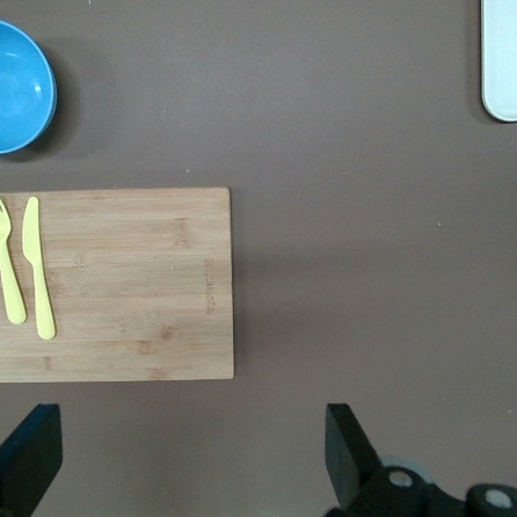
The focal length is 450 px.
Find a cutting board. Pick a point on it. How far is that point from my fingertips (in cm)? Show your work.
Where the fingertips would meet: at (194, 413), depth ≈ 16.4 cm
Cutting board: at (138, 259), depth ≈ 53.2 cm
Ahead = object depth - fingertip depth = 53.2 - 16.4 = 36.8 cm
Right of the fingertips ≈ -8.9 cm
Down from the fingertips ≈ -4.4 cm
Distance = √(ahead² + right² + down²) = √(36.8² + (-8.9)² + (-4.4)²) = 38.1 cm
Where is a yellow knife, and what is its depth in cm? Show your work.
Location: (31, 238)
Edges: (27, 203), (45, 339)
Apparent size = √((45 - 27)² + (339 - 203)²) = 137 px
Real size ≈ 16.6 cm
Depth = focal length · real size / apparent size = 450 · 16.6 / 137 = 54.5 cm
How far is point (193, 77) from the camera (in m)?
0.506
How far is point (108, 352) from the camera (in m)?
0.554
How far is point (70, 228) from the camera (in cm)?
52.6
